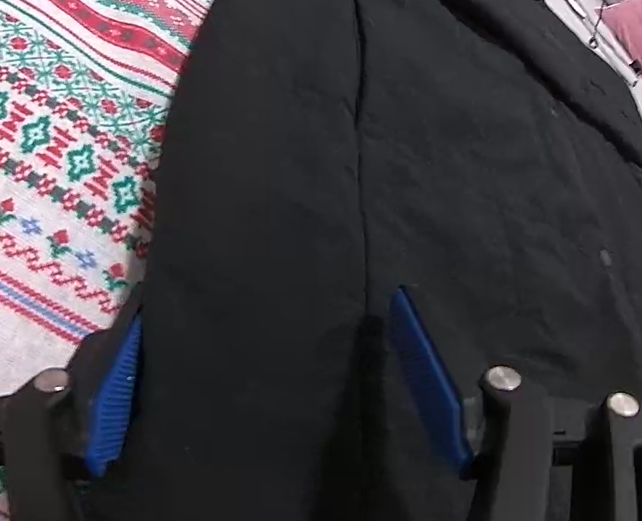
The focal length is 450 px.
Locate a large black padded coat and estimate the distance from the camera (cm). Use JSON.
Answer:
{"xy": [438, 174], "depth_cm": 20.7}

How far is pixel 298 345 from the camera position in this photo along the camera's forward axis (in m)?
0.127

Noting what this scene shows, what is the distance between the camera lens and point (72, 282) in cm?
11.3

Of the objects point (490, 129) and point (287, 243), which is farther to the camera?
point (490, 129)

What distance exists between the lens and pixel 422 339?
0.323ft

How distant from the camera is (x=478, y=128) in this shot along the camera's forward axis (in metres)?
0.247

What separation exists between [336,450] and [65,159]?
0.121 meters

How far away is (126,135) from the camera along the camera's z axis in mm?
141

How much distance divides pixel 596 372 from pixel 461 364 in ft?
0.652

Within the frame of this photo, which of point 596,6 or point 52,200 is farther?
point 596,6

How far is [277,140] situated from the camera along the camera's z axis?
0.509ft

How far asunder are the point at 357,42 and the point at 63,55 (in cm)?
14.9

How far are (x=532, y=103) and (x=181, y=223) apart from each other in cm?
31.2

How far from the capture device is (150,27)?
16.4 centimetres

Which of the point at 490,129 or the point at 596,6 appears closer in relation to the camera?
the point at 490,129

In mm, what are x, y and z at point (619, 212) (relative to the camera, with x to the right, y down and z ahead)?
(279, -30, 348)

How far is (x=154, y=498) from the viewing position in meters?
0.091

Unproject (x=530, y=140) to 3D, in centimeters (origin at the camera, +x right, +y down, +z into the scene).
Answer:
(15.1, -7.9, 28.6)
